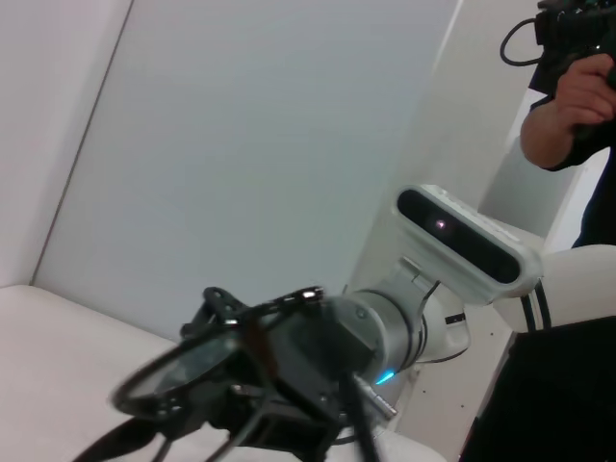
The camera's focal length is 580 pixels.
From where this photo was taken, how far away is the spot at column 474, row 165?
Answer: ~154.8 centimeters
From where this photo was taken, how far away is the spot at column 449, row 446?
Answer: ~179.1 centimeters
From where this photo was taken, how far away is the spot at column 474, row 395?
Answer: ~178.0 centimeters
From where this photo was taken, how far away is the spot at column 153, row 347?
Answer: ~73.2 centimeters
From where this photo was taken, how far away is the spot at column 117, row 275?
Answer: ~79.0 centimeters
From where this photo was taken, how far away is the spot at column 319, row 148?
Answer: ~75.8 centimeters
